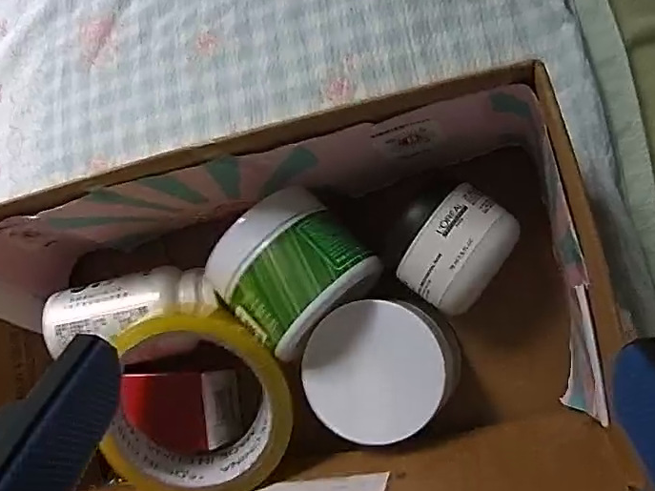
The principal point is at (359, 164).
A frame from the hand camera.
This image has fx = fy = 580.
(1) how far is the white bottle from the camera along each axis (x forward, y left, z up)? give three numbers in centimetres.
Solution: 28.2, 13.0, -6.7
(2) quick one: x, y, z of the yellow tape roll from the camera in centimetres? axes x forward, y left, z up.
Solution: 27.4, 7.8, -12.1
